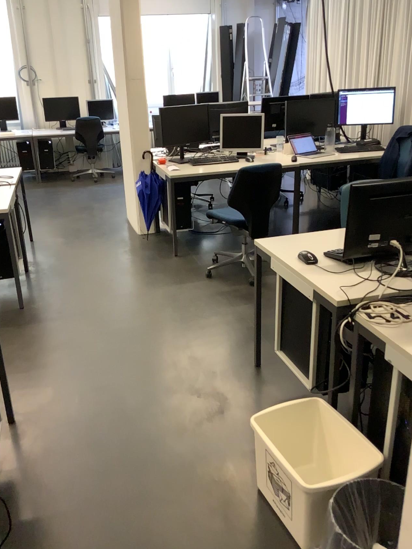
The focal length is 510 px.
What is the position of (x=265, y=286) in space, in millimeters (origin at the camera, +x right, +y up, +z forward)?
(299, -58, 2582)

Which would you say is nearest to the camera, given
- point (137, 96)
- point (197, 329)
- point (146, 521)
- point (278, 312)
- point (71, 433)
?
point (146, 521)

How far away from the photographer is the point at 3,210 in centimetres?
353

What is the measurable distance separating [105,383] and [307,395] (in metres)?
1.05

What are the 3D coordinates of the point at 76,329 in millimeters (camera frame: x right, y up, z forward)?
(-834, -356, 3318)

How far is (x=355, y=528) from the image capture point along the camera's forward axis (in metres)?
1.67

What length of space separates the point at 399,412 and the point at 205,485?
813mm

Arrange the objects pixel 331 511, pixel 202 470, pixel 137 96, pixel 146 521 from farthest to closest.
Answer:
pixel 137 96, pixel 202 470, pixel 146 521, pixel 331 511

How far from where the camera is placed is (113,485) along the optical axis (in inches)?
81.3

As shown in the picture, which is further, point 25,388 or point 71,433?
point 25,388

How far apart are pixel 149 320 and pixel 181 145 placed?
7.03 ft

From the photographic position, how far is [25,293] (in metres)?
3.87

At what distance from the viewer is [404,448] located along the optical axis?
1816mm

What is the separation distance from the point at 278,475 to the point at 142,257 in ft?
9.81

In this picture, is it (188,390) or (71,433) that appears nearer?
(71,433)

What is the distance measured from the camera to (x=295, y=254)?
7.83 feet

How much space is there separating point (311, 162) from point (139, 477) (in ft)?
10.3

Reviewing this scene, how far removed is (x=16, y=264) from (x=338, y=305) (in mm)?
2582

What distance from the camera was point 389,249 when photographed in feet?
7.40

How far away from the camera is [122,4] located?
4478mm

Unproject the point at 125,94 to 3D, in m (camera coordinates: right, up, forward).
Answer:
(-0.76, 1.70, 4.78)

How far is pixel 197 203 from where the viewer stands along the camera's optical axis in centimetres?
433

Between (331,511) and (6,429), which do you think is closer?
(331,511)
